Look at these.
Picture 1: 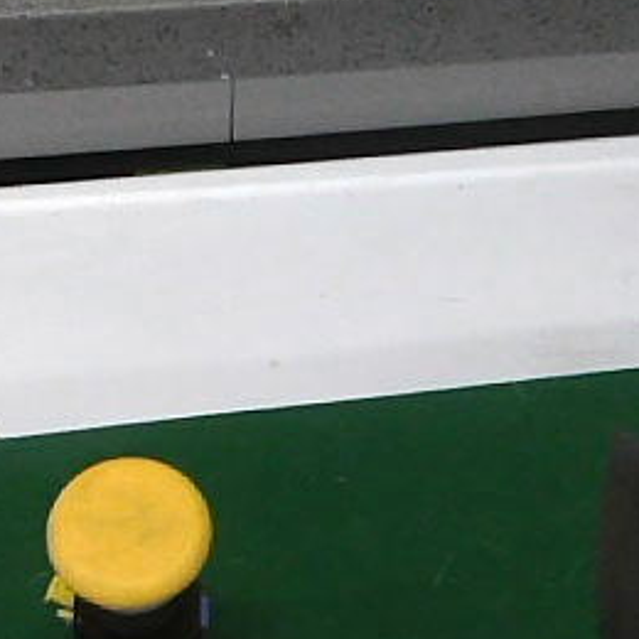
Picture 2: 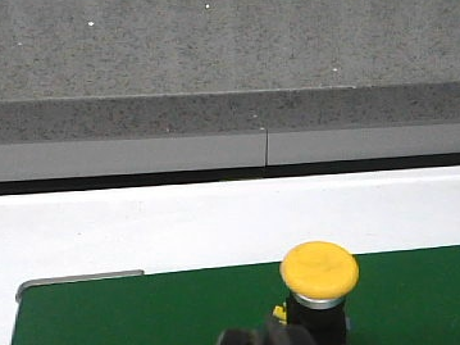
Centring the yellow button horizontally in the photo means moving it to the left.
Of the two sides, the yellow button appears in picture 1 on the left.
